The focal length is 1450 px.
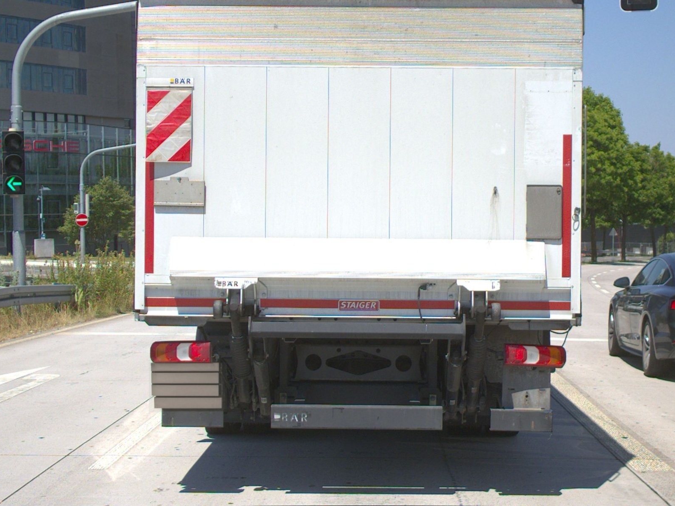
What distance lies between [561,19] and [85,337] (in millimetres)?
14280

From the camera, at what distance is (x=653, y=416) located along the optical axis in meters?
12.5

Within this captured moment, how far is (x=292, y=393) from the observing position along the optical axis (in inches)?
334

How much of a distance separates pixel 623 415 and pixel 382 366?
4288 mm

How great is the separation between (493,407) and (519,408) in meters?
0.38

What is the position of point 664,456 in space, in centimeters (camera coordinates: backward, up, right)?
(-1022, -143, 231)

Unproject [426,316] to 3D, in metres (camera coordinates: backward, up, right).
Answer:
(-7.94, -0.34, 0.49)

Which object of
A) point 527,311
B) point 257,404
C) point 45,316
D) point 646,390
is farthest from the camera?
point 45,316

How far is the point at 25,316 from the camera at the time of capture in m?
23.7

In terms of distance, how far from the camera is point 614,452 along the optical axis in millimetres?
10323

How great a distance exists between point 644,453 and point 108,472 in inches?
148

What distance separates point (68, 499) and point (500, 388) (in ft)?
8.93

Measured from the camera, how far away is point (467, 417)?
834 centimetres

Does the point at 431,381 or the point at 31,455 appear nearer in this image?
the point at 431,381

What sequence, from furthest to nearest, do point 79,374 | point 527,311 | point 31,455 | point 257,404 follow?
point 79,374
point 31,455
point 257,404
point 527,311

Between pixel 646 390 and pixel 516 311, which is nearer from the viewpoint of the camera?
pixel 516 311

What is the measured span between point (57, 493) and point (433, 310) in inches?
99.7

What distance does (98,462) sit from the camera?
979 cm

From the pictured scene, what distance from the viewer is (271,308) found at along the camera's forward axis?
8034mm

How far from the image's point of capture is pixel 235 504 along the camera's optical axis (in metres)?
8.29

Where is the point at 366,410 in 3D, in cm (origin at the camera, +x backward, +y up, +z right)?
(-842, -91, 17)

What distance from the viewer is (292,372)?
8.49m
